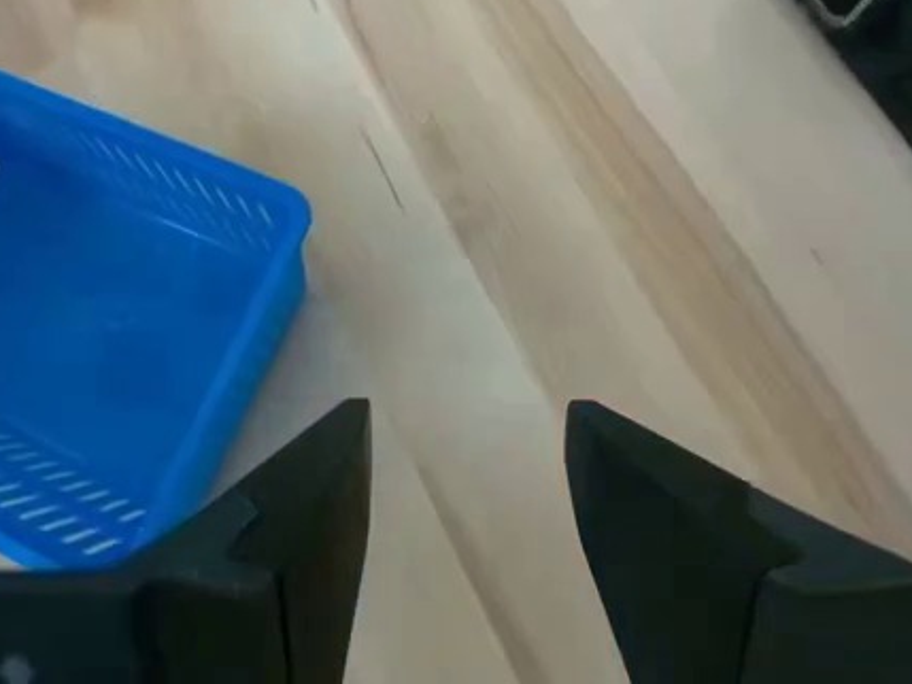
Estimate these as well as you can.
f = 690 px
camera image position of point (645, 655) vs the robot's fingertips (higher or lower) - Lower.
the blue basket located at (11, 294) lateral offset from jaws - Left: 15.3 centimetres.
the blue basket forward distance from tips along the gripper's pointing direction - 13.5 centimetres.
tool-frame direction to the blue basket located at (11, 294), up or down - Down.
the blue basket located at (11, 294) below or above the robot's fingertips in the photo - Above.
